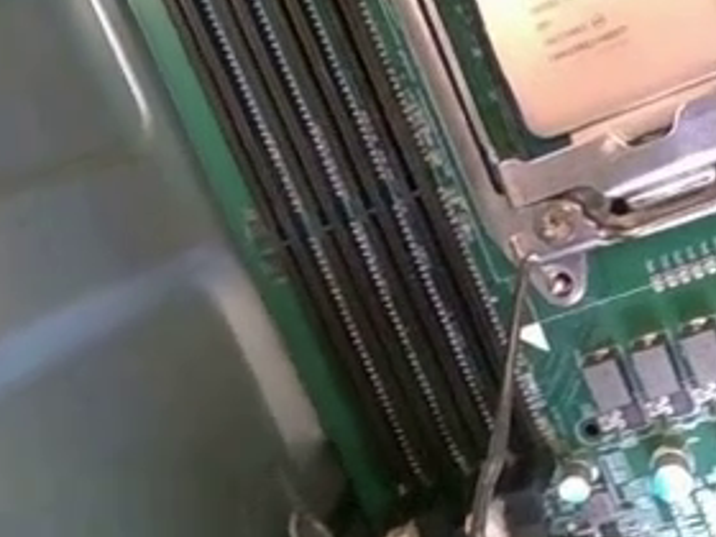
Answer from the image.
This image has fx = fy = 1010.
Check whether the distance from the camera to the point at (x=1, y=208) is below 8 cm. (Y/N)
N
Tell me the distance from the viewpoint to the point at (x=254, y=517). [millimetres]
Its depth is about 206 mm.
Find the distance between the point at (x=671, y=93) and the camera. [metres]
Roughly 0.17 m.
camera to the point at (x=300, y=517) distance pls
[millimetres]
Roughly 213 mm.
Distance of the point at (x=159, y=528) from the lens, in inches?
7 in.
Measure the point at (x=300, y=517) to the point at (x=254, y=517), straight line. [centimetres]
I'd say 1 cm.
